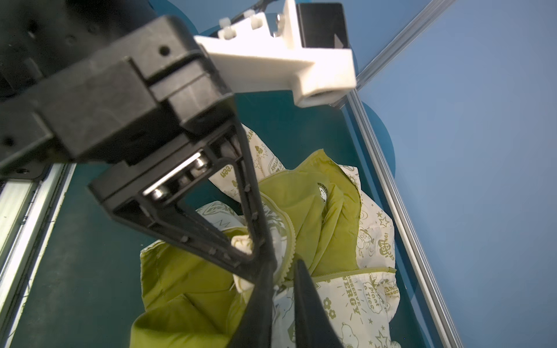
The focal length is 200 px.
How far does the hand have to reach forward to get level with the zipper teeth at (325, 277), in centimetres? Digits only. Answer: 18.1
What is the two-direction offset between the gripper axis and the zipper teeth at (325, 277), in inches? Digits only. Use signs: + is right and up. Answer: (3.7, -10.9)
